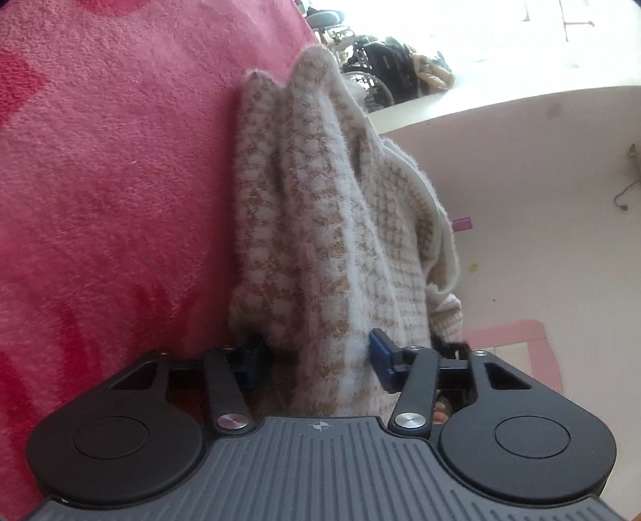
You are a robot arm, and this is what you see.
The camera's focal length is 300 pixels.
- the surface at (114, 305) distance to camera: 92 millimetres
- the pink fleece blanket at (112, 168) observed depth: 99 millimetres
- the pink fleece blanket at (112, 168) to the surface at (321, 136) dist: 97 millimetres
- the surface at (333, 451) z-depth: 54 millimetres
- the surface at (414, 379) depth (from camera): 82 millimetres
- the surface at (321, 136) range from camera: 137 millimetres
